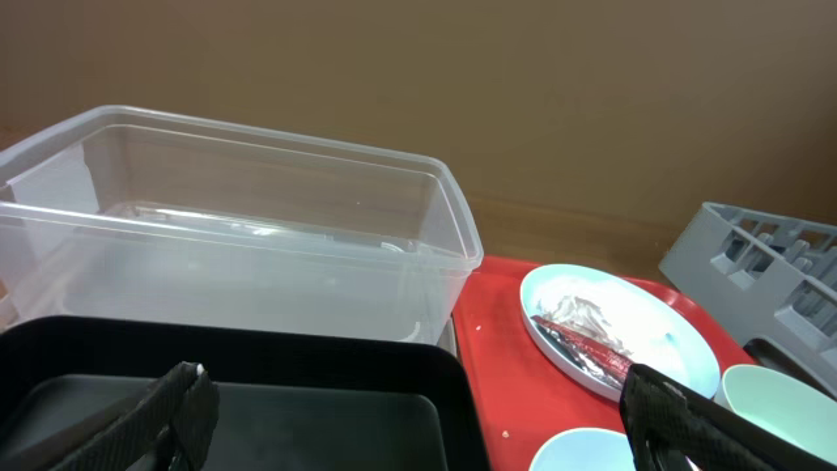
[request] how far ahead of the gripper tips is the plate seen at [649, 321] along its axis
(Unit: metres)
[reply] roughly 0.288 meters
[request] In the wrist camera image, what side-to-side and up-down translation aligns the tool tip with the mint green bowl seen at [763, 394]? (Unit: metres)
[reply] right by 0.284 meters, down by 0.197 meters
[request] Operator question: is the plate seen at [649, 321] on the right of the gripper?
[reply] yes
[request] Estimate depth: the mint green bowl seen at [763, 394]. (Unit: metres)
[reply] roughly 0.346 meters
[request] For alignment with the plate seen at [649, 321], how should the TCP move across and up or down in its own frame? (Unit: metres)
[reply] right by 0.241 meters, down by 0.201 meters
